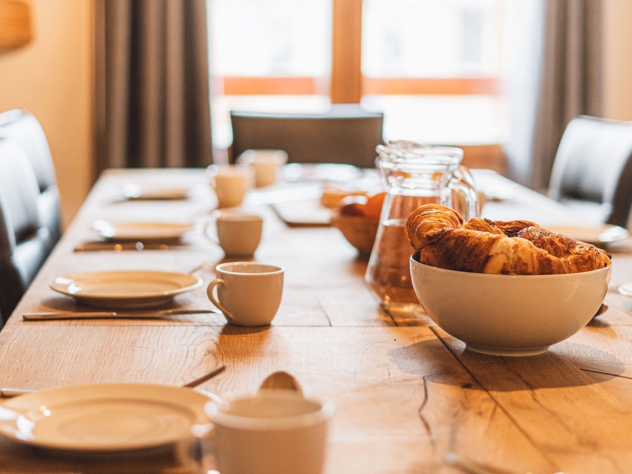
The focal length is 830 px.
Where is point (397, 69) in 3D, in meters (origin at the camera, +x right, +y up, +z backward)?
(0.37, 0.75, -3.73)

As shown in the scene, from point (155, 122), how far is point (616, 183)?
185cm

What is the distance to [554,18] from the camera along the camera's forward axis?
3396mm

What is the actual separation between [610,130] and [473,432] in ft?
5.70

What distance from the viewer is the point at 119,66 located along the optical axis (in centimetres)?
317

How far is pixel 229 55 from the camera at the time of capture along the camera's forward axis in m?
3.61

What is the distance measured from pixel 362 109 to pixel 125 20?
105 cm

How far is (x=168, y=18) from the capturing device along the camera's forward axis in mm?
3171

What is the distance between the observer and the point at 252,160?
2332mm

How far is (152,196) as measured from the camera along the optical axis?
204 cm

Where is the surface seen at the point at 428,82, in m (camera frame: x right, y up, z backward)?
(0.52, 0.70, -3.78)

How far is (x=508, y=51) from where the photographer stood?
3.67 m

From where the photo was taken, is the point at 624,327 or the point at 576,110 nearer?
the point at 624,327

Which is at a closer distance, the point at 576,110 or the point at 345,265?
the point at 345,265

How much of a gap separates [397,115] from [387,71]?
8.3 inches

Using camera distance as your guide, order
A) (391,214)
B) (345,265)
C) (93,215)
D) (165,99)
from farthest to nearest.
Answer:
(165,99) → (93,215) → (345,265) → (391,214)

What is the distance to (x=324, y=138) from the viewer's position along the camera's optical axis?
272 centimetres

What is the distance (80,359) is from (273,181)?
149 centimetres

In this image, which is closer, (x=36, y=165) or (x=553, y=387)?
(x=553, y=387)

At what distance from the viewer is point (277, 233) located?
1.62 m

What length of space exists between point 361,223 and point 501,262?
0.57m

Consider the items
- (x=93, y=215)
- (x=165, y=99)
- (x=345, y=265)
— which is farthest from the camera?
(x=165, y=99)

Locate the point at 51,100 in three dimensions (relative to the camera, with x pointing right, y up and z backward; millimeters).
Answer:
(-1049, 541, -3271)
